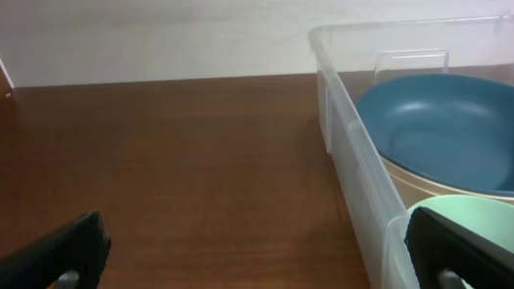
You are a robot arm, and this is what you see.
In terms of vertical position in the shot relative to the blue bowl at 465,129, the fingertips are further down.
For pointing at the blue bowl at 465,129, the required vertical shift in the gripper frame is down.
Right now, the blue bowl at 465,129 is 0.364 m from the gripper tips.
